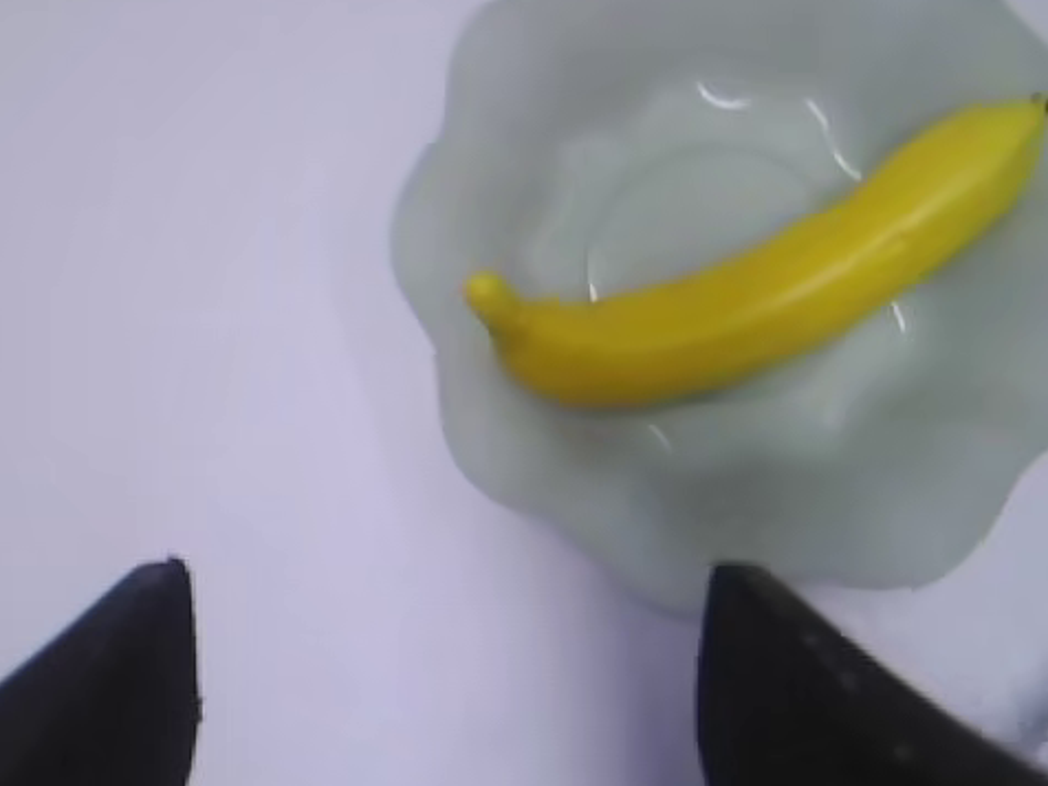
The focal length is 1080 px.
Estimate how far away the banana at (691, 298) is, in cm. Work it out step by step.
Actual size: about 16.4 cm
Endpoints: (502, 363), (1025, 185)
Apparent size = sqrt((1025 - 502)^2 + (363 - 185)^2) = 552 px
Depth = focal length * actual size / apparent size = 1080 * 16.4 / 552 = 32.1 cm
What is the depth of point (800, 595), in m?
0.36
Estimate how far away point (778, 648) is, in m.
0.10
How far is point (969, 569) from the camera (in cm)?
35.8
